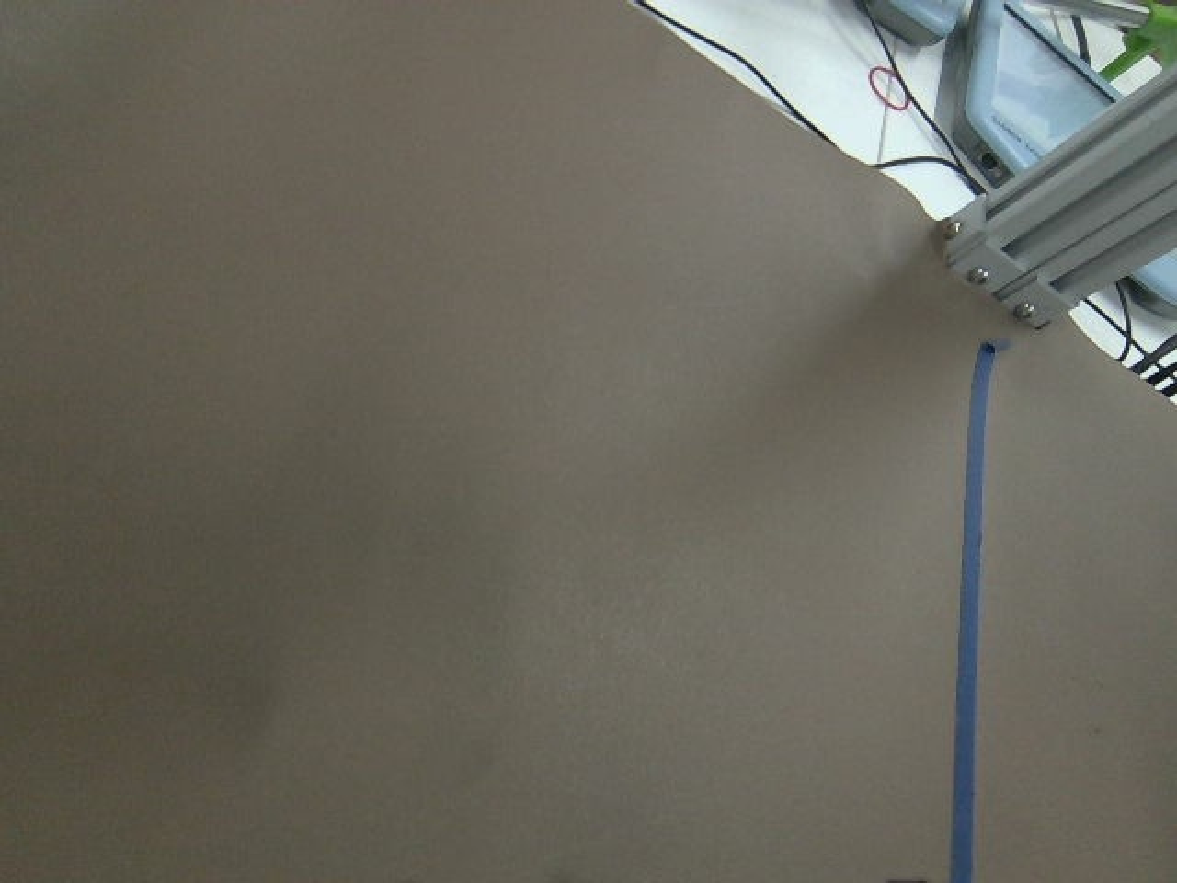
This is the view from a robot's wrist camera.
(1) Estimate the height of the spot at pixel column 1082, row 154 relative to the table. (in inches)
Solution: 3.1
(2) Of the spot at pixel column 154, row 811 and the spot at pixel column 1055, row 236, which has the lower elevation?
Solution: spot at pixel column 154, row 811
